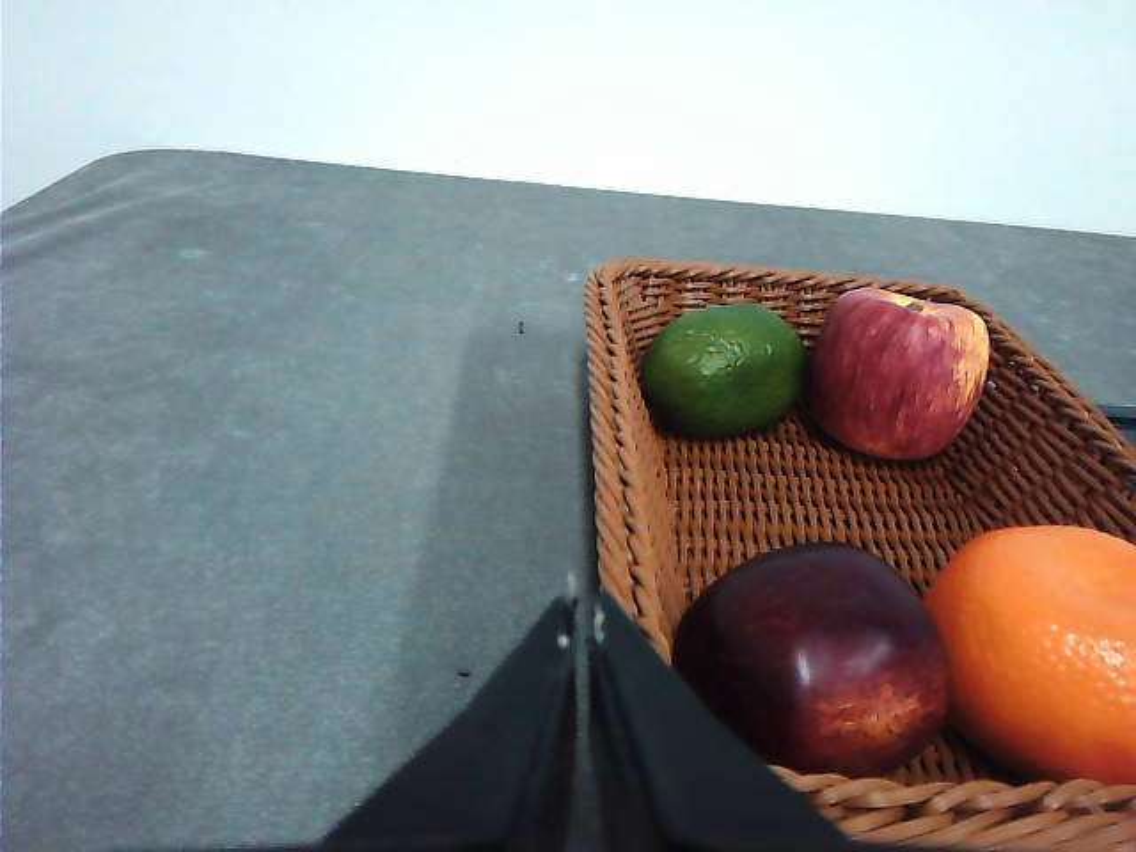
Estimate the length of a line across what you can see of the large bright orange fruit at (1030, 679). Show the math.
Physical size ≈ 6.7 cm
Edge pixels: (1030, 528), (1030, 769)
Size in the image = 769 − 528 = 241 px
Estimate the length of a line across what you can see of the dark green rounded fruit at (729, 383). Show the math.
Physical size ≈ 5.8 cm
Edge pixels: (706, 306), (744, 434)
Size in the image = √((744 − 706)² + (434 − 306)²) = 134 px
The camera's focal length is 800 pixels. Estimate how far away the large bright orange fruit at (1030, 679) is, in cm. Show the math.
Distance = focal length × physical size ÷ size in the image = 800 × 6.7 ÷ 241 = 22.2 cm
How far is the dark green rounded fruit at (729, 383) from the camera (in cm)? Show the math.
Distance = focal length × physical size ÷ size in the image = 800 × 5.8 ÷ 134 = 34.6 cm
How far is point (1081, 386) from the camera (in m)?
0.479
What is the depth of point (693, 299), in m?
0.401
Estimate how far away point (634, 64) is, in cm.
66.0
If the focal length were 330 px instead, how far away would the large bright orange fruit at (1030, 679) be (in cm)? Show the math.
Distance = focal length × physical size ÷ size in the image = 330 × 6.7 ÷ 241 = 9.2 cm
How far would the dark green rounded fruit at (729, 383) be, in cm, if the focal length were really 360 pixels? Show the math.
Distance = focal length × physical size ÷ size in the image = 360 × 5.8 ÷ 134 = 15.6 cm
